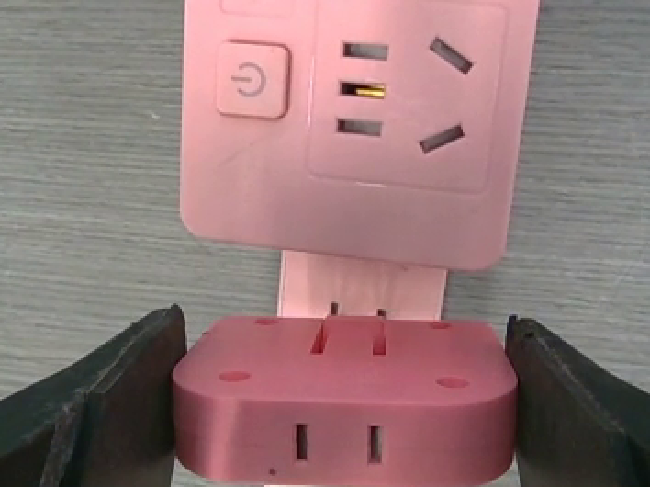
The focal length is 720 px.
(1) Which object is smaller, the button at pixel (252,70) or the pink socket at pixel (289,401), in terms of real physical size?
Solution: the button
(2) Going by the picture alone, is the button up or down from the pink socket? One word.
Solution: up
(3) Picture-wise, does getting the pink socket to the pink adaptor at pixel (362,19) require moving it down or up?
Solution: up
